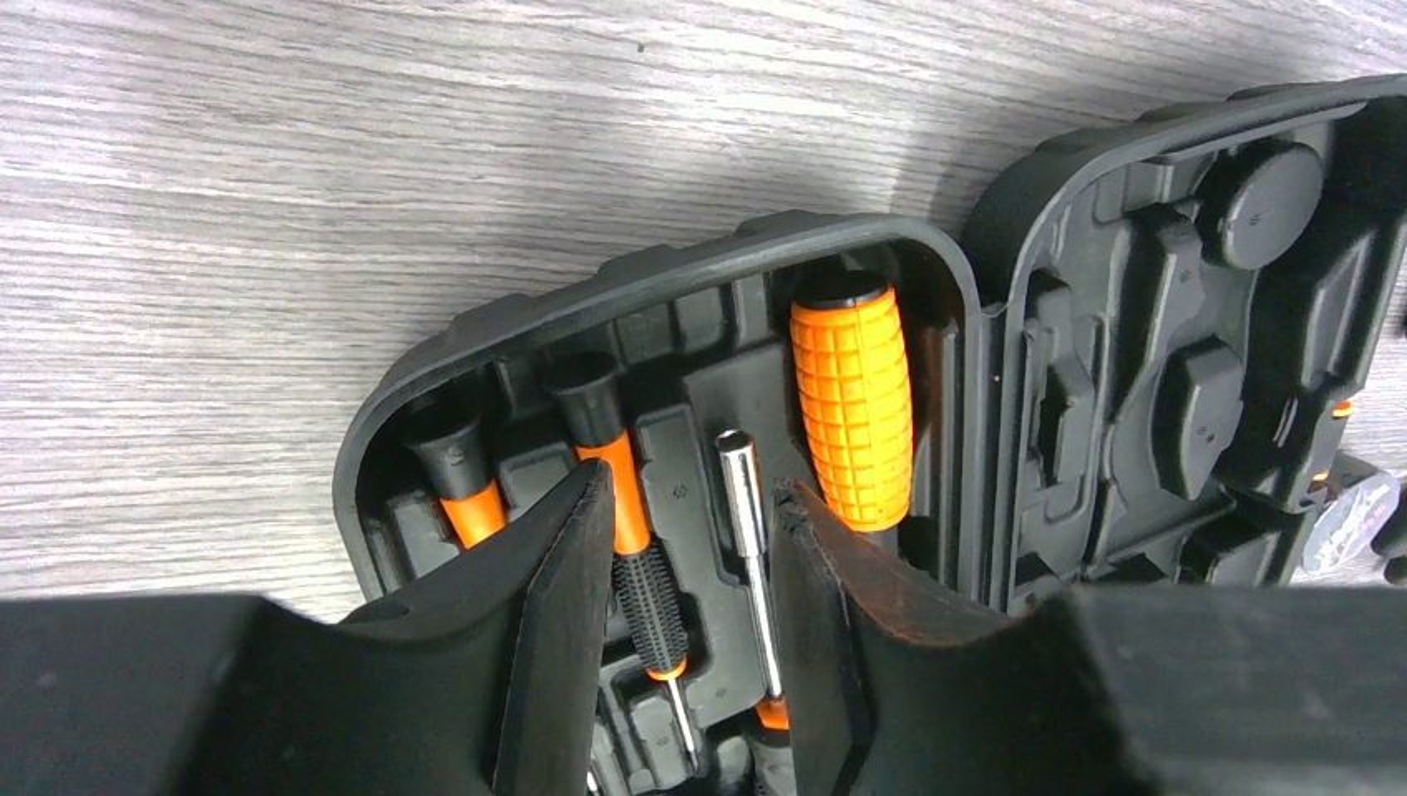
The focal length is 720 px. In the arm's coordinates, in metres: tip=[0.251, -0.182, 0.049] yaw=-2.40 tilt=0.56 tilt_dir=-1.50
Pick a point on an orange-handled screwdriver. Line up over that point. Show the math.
Orange-handled screwdriver: at (578, 382)
Where the gripper would land: (668, 458)
Offset right in the image ≈ -0.019 m
Offset up in the image ≈ 0.021 m
Image right, in the arm's axes = (cos(yaw), sin(yaw)) = (cos(-2.40), sin(-2.40)) = (-0.737, -0.675)
Image up, in the arm's axes = (-sin(yaw), cos(yaw)) = (0.675, -0.737)
Move = offset right × image right + offset up × image up = -0.019 × (-0.737, -0.675) + 0.021 × (0.675, -0.737) = (0.028, -0.003) m
Goal = tip + move = (0.251, -0.182) + (0.028, -0.003) = (0.279, -0.185) m
Length of the move = √(0.028² + (-0.003)²) = 0.028 m
Lined up before moving (within 0.02 m)? 0.028 ≥ 0.02, so no
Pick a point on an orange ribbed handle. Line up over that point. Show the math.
Orange ribbed handle: at (847, 339)
Where the gripper would land: (668, 458)
Offset right in the image ≈ 0.041 m
Offset up in the image ≈ 0.024 m
Image right, in the arm's axes = (cos(yaw), sin(yaw)) = (cos(-2.40), sin(-2.40)) = (-0.737, -0.675)
Image up, in the arm's axes = (-sin(yaw), cos(yaw)) = (0.675, -0.737)
Move = offset right × image right + offset up × image up = 0.041 × (-0.737, -0.675) + 0.024 × (0.675, -0.737) = (-0.014, -0.045) m
Goal = tip + move = (0.251, -0.182) + (-0.014, -0.045) = (0.237, -0.227) m
Length of the move = √((-0.014)² + (-0.045)²) = 0.047 m
Lined up before moving (within 0.02 m)? 0.047 ≥ 0.02, so no
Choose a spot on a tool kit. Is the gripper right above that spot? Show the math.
Tool kit: at (1047, 390)
Where the gripper would land: (668, 458)
Offset right in the image ≈ 0.118 m
Offset up in the image ≈ -0.005 m, after correcting for the viewing angle (in raw pixels, the point is above the landing spot)
Image right, in the arm's axes = (cos(yaw), sin(yaw)) = (cos(-2.40), sin(-2.40)) = (-0.737, -0.675)
Image up, in the arm's axes = (-sin(yaw), cos(yaw)) = (0.675, -0.737)
Move = offset right × image right + offset up × image up = 0.118 × (-0.737, -0.675) + (-0.005) × (0.675, -0.737) = (-0.090, -0.076) m
Goal = tip + move = (0.251, -0.182) + (-0.090, -0.076) = (0.161, -0.258) m
Length of the move = √((-0.090)² + (-0.076)²) = 0.118 m
Lined up (within 0.02 m)? 0.118 ≥ 0.02, so no
